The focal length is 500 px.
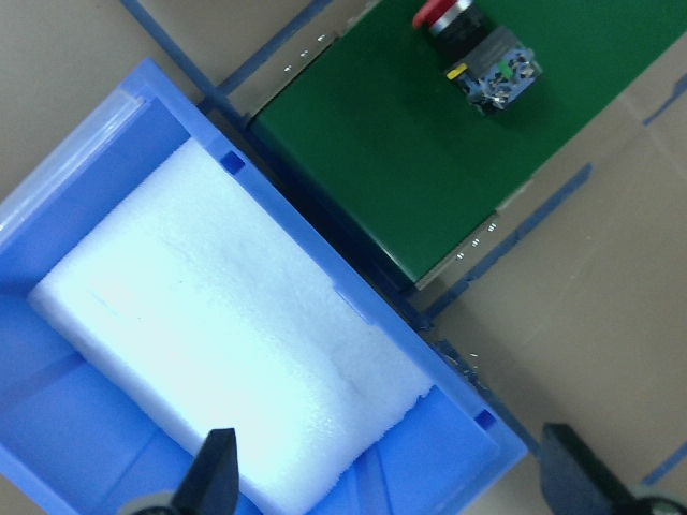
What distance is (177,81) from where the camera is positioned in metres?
0.38

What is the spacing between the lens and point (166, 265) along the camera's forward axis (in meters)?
0.36

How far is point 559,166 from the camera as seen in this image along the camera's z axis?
0.40 metres

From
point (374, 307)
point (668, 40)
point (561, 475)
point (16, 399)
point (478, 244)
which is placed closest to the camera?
point (561, 475)

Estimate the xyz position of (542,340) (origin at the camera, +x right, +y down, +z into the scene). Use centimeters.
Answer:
(16.2, 6.7, 41.1)

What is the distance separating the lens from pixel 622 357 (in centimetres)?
41.5

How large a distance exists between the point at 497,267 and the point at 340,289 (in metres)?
0.19

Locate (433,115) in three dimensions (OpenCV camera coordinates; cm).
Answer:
(5.5, -9.2, 31.9)

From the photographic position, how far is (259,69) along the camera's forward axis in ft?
1.25

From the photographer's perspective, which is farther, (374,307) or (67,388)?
(67,388)

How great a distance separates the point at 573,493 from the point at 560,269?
0.31 meters

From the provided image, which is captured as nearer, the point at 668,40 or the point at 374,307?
the point at 374,307

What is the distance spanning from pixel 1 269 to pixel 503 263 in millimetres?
365

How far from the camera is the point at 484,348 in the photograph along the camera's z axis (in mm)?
410

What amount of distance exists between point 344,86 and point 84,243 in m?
0.22

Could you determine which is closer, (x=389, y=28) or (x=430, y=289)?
(x=389, y=28)

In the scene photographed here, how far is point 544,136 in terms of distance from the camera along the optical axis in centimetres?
32.1

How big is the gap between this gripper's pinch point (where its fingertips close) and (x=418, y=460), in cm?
18.8

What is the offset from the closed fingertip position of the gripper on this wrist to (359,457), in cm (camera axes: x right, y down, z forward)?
(-0.3, 9.8, 23.0)

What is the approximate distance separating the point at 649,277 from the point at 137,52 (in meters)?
0.45

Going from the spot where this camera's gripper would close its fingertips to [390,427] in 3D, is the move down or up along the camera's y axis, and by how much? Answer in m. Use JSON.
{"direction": "down", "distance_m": 0.071}

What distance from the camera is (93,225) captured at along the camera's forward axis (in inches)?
14.10

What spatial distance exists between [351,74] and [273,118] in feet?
0.19

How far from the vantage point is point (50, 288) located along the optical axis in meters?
0.36

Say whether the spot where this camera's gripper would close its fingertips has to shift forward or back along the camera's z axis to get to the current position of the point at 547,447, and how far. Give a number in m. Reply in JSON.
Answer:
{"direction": "back", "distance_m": 0.021}

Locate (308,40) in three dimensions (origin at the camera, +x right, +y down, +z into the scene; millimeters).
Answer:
(-29, -169, 383)

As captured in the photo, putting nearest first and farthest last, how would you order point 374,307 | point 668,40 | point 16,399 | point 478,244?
point 374,307 < point 16,399 < point 668,40 < point 478,244
